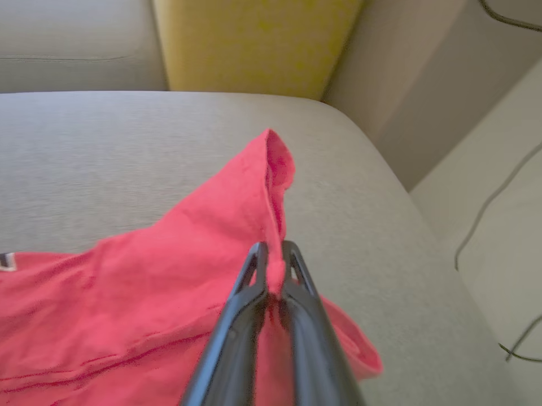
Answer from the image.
Is the spot at (466,77) nearer than 75 centimeters to the camera or not? (yes/no)
=> Yes
Is the spot at (122,207) nearer than 60 centimeters to the camera or not? (yes/no)
=> Yes
Is the spot at (147,304) nearer than 40 centimeters to the camera or not? (yes/no)
=> Yes
Is the spot at (87,255) nearer than 40 centimeters to the camera or not? (yes/no)
=> Yes
Is the spot at (383,243) nearer than 40 centimeters to the camera or not? (yes/no)
=> Yes
